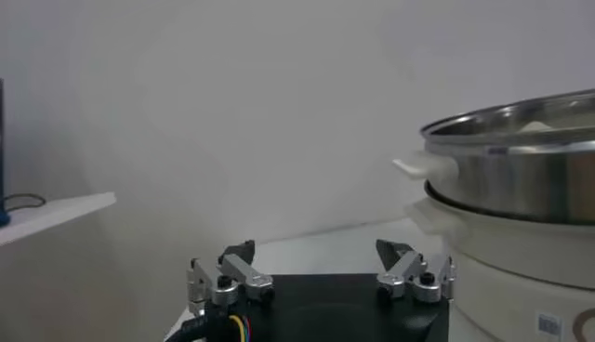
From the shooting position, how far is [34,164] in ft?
2.370

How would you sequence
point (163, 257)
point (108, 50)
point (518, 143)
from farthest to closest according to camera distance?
1. point (163, 257)
2. point (108, 50)
3. point (518, 143)

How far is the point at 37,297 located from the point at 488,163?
3.517 ft

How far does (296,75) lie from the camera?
2.105ft

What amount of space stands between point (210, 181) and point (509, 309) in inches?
23.32

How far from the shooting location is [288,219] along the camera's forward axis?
711 millimetres

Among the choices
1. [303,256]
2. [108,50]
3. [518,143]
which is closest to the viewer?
[518,143]

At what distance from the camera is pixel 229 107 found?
66.4 centimetres

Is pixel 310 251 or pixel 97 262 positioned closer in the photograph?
pixel 310 251

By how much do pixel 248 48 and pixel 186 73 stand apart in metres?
0.146

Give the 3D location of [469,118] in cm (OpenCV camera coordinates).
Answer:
(24.7, -8.1, 44.2)

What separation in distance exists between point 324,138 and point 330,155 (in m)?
0.039

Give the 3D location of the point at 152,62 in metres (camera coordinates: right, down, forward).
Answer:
(-0.320, -0.239, 0.654)

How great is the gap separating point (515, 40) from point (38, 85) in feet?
3.351

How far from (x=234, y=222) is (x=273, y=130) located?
0.775 feet

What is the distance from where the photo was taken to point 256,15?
61.9cm

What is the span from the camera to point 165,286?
30.37 inches

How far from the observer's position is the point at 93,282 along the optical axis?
2.570ft

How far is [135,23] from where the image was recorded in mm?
637

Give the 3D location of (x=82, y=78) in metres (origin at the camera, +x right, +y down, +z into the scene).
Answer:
(-0.484, -0.212, 0.671)

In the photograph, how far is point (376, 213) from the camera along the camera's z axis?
2.276 feet

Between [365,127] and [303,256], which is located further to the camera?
[365,127]

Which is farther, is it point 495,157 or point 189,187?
point 189,187
